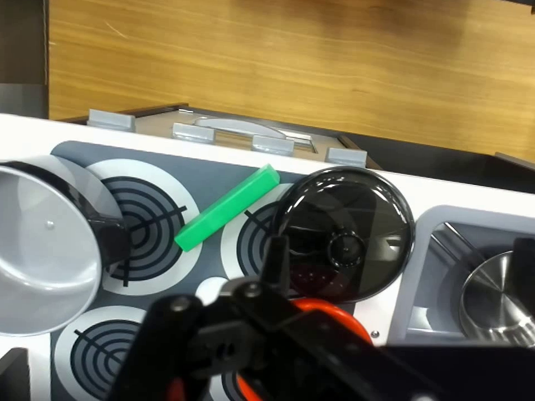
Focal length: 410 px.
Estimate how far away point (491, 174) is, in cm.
83.4
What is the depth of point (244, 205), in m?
0.31
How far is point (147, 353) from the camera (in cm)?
9.0
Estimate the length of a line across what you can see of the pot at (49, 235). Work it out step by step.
True size ~ 12.8 cm
Edges: (49, 155), (49, 331)
Apparent size = 331 - 155 = 176 px
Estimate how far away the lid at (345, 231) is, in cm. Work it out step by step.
True size ~ 11.7 cm
Edges: (325, 169), (366, 296)
Apparent size = sqrt((366 - 325)**2 + (296 - 169)**2) = 133 px
Depth = focal length * true size / apparent size = 410 * 11.7 / 133 = 36.1 cm
